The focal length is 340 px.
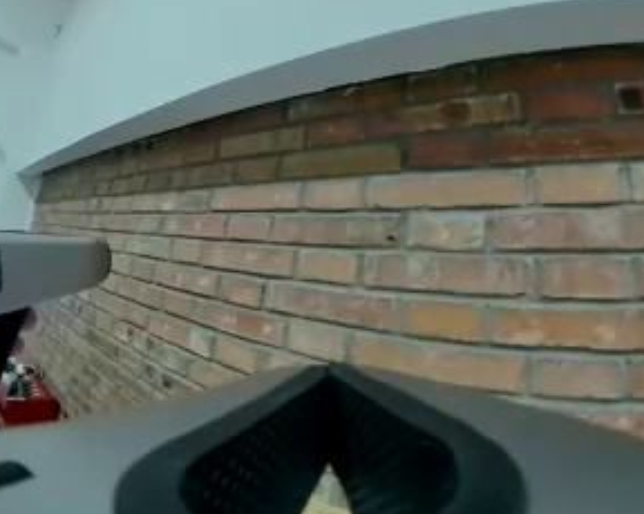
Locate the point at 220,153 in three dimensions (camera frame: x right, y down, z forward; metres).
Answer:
(-0.218, -0.216, 0.677)

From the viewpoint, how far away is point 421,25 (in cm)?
31.9

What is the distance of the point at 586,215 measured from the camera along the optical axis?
0.335 m

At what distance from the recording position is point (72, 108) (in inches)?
36.35

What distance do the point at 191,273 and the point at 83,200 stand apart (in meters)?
0.729

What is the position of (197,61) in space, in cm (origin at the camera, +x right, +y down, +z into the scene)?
(-23.2, -35.2, 53.3)

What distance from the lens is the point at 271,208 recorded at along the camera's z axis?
584 millimetres

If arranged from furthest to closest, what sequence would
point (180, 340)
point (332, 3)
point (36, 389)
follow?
point (36, 389) → point (180, 340) → point (332, 3)

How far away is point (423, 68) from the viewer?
1.337 feet

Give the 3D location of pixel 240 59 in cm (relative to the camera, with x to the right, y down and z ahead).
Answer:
(-13.2, -30.8, 46.7)

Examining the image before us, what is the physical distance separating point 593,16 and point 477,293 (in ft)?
1.153

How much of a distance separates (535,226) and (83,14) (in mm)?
1988

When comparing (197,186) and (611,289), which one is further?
(197,186)

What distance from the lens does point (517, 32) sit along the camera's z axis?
0.986ft

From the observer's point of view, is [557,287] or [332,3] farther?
[332,3]

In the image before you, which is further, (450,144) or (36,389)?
(36,389)

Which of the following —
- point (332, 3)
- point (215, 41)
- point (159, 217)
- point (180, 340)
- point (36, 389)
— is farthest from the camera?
point (36, 389)

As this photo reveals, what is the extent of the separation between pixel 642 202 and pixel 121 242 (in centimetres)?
107.8

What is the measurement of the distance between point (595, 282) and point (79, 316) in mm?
1265

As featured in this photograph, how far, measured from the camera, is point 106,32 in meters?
0.889

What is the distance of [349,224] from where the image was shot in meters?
0.501

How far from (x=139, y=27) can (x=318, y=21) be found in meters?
0.663

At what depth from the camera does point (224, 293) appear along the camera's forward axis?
0.620 metres
